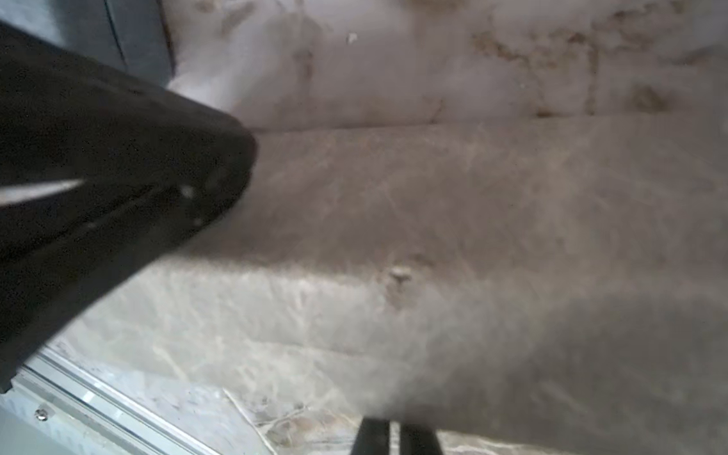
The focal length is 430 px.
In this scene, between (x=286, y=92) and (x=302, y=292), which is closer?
(x=302, y=292)

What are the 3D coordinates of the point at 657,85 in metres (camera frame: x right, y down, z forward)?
(0.069, -0.031, 0.093)

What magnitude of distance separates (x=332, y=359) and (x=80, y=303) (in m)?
0.041

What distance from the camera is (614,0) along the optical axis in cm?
8.7

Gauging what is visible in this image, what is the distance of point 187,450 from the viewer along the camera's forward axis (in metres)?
0.307

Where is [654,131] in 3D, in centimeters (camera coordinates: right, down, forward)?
(6.5, -2.0, 9.1)

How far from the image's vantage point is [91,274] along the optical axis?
7.2cm

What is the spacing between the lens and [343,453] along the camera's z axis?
235 millimetres

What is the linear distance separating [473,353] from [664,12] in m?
0.080

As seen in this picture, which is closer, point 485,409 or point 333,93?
point 485,409

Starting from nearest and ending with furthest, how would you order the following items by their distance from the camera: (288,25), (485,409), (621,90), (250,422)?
(485,409), (621,90), (288,25), (250,422)

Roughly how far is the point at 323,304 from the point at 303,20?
7.9 centimetres

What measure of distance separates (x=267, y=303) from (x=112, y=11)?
93 millimetres

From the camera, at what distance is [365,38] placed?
11.4 centimetres

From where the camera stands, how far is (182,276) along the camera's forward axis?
0.282 feet

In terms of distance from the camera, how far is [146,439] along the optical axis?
1.053ft

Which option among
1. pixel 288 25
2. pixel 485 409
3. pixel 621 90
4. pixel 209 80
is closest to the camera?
pixel 485 409

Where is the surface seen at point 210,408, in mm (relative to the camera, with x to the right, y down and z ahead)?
(-84, 92, 262)

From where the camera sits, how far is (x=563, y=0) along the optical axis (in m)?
0.091

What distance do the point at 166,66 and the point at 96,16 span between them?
2.6 centimetres

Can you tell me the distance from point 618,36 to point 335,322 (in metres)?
0.085

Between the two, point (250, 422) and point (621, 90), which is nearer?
point (621, 90)

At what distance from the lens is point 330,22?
11.5cm
